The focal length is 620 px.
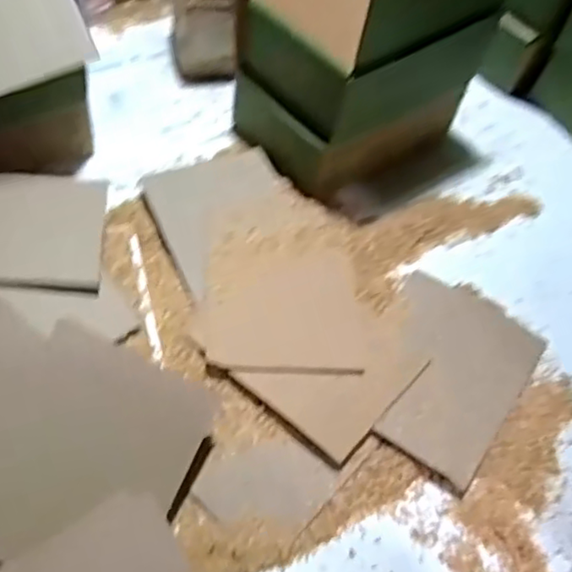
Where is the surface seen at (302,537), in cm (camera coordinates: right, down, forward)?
(1.7, 26.3, 62.6)

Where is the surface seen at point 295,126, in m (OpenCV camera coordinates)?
(0.004, -0.193, 0.856)

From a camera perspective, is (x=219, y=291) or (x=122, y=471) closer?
(x=122, y=471)

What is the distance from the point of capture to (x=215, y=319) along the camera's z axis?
742mm

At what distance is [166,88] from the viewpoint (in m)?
0.99

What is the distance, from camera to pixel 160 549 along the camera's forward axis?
565 mm

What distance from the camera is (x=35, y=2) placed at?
73.6 centimetres

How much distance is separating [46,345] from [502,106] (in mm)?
797

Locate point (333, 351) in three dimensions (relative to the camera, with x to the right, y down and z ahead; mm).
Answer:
(52, 80, 741)

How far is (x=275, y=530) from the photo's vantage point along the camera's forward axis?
0.62 meters

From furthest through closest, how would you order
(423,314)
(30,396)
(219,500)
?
1. (423,314)
2. (219,500)
3. (30,396)

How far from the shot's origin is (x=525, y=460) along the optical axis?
27.95 inches

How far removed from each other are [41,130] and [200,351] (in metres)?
0.37

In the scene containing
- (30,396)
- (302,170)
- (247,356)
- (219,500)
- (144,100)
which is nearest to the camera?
(30,396)

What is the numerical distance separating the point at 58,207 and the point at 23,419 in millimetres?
298

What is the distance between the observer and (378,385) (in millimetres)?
721

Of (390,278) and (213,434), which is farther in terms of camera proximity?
(390,278)

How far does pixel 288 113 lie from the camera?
854mm

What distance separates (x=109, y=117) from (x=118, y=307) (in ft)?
1.32

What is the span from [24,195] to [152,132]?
25.6cm

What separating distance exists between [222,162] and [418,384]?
1.329 feet

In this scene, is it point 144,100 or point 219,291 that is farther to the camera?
point 144,100

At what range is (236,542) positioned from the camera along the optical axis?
61.2 centimetres
